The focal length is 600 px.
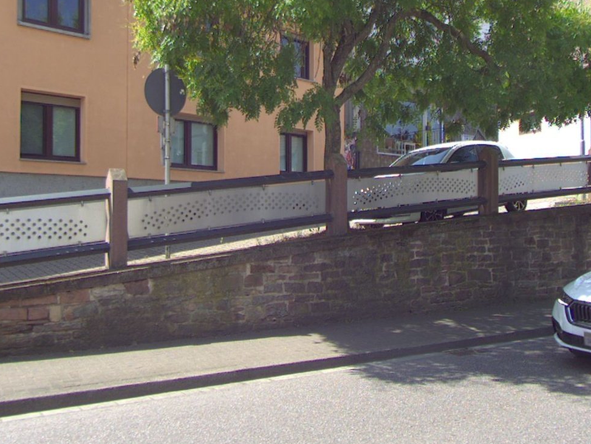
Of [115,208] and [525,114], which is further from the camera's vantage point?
[525,114]

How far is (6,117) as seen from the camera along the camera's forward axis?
1101 cm

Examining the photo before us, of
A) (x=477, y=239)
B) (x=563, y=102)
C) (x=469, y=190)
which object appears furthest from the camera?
(x=469, y=190)

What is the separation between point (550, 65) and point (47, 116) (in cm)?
920

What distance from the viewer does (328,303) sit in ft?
26.5

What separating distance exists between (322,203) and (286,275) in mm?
1324

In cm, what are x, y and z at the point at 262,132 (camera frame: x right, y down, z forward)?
(-89, -225, 1569)

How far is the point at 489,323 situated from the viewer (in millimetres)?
8335

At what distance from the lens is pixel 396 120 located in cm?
1031

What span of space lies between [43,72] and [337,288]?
24.4 feet

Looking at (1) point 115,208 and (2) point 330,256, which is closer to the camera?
(1) point 115,208

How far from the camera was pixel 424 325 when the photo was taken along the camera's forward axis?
807 cm

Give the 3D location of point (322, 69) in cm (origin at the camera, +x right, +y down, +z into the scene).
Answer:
(37, -206, 840)

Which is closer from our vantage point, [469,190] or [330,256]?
[330,256]

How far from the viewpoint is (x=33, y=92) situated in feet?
37.9

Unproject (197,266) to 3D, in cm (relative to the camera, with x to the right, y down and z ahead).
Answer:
(-116, 49, 697)

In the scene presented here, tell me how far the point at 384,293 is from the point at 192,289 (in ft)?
9.70

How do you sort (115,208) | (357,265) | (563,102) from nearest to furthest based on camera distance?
(115,208) → (357,265) → (563,102)

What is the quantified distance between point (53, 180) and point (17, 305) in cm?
638

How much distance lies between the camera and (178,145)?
14221 mm

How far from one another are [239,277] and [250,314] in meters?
0.50

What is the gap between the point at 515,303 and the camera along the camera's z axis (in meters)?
9.94

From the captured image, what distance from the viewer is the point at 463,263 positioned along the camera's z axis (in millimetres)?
9544
